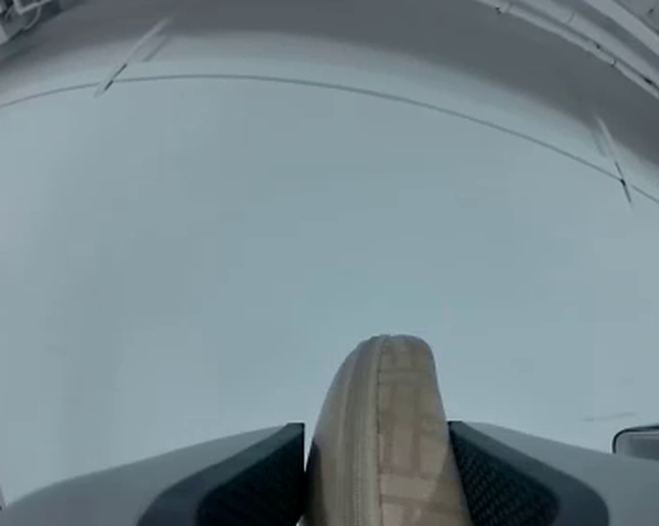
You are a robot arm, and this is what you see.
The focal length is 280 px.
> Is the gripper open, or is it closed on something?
Closed on an object
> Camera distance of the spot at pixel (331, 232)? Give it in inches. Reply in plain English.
29 inches, roughly.
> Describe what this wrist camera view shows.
Two gripper fingers with dark textured pads come in from the bottom edge, with a rounded, fabric-like item between them. Behind them is a large, plain pale surface that looks curved through the wide lens. A thin dark line and two short angled marks run across its upper part, and some white pipe-like shapes show in the top right corner.
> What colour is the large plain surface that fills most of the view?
It is a pale blue-grey.
